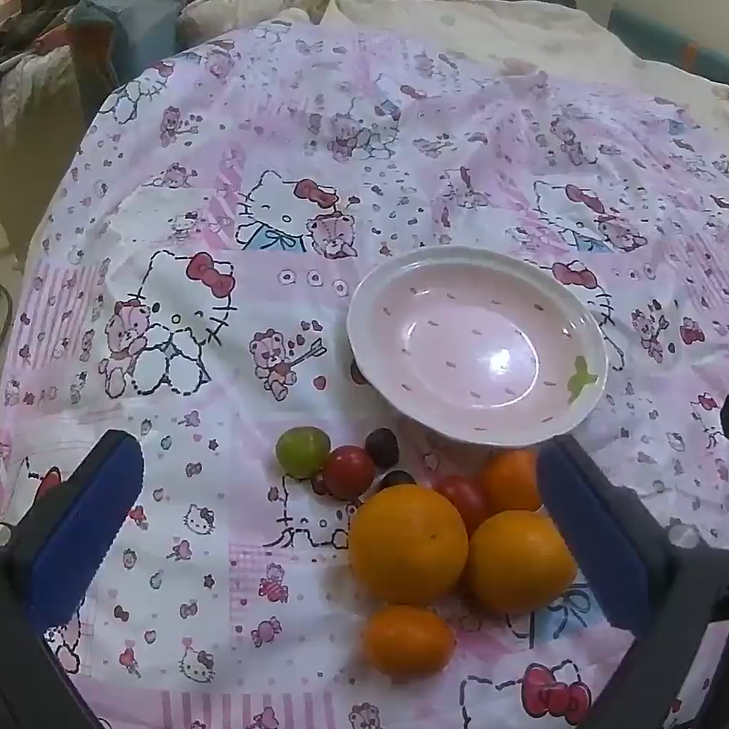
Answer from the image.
**Please work out how wide the green tomato is. Tell me briefly.**
Best guess: 3.0 cm.

**For this photo, is the green tomato or the Hello Kitty cloth closer to the camera? Answer in a sentence.**
The green tomato sits closer.

